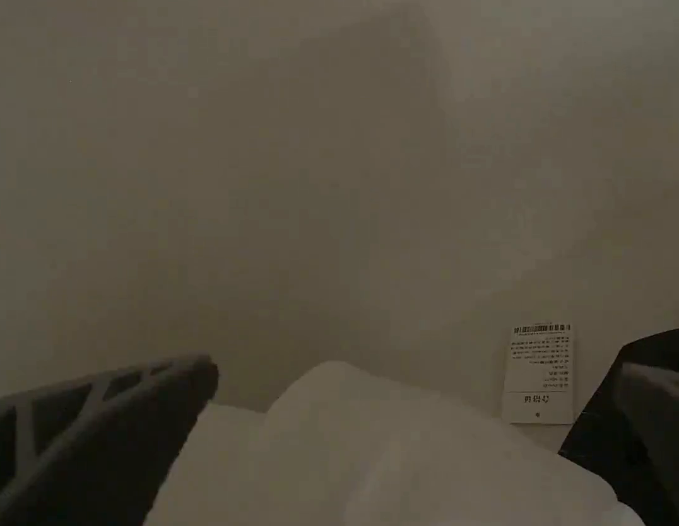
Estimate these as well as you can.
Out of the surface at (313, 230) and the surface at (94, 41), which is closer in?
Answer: the surface at (94, 41)
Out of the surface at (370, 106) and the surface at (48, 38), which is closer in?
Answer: the surface at (48, 38)
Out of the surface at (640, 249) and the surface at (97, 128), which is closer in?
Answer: the surface at (97, 128)
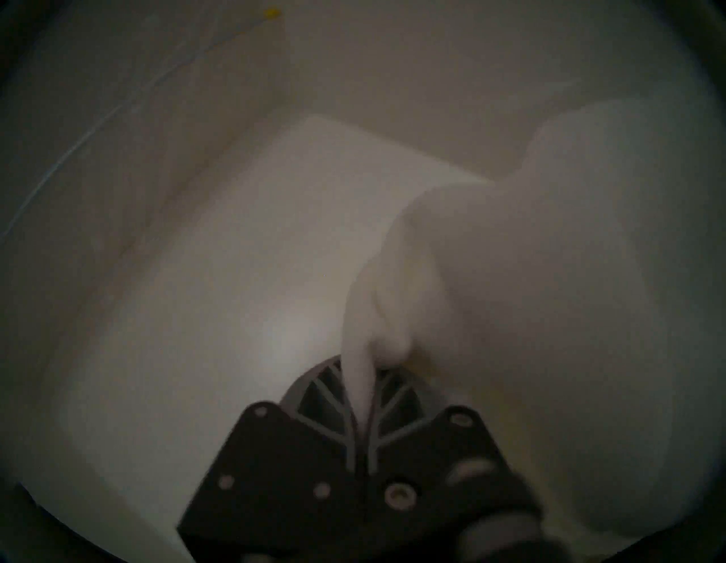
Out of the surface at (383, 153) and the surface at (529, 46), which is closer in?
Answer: the surface at (529, 46)
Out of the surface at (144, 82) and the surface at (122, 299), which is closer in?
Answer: the surface at (144, 82)
